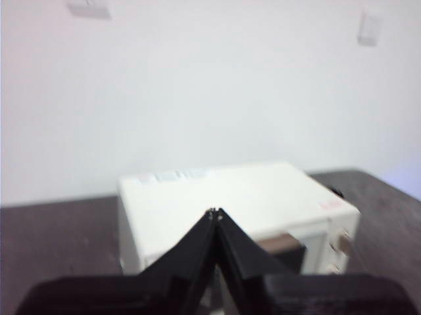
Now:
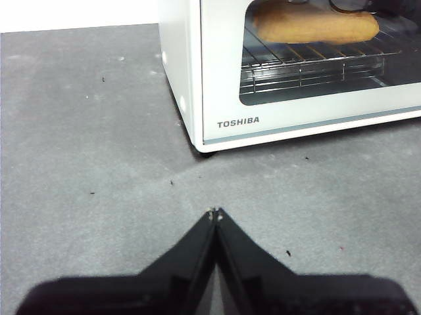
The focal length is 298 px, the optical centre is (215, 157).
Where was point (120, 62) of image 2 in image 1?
[85, 245]
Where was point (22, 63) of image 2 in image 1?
[2, 249]
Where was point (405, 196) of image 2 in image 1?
out of view
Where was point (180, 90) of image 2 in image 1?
hidden
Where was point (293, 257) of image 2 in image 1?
out of view
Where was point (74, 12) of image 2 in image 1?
[48, 191]
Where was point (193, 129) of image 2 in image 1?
out of view
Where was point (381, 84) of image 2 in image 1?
hidden
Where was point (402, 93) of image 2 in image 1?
hidden
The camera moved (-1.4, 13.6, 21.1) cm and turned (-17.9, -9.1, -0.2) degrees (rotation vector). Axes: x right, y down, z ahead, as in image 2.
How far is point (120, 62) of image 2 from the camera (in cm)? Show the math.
In image 1: (85, 245)
Lens distortion: small
With the camera's turn undone = (85, 245) rotated by (17.9, 9.1, 0.2) degrees = (142, 147)
Shift in y = 147 - 62 = 85 px
Pixels from centre = 147 - 157 = -10 px
Depth = (focal length * move down - pixels from centre * move ahead) / shift = (298 * 13.6 - (-10) * 21.1) / 85 = (4052.8 - (-211)) / 85 = 4263.8 / 85 = 50.2 cm
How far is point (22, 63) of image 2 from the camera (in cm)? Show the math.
In image 1: (2, 249)
Lens distortion: small
With the camera's turn undone = (2, 249) rotated by (17.9, 9.1, 0.2) degrees = (74, 149)
Shift in y = 149 - 63 = 86 px
Pixels from centre = 149 - 157 = -8 px
Depth = (focal length * move down - pixels from centre * move ahead) / shift = (298 * 13.6 - (-8) * 21.1) / 86 = (4052.8 - (-168.8)) / 86 = 4221.6 / 86 = 49.1 cm
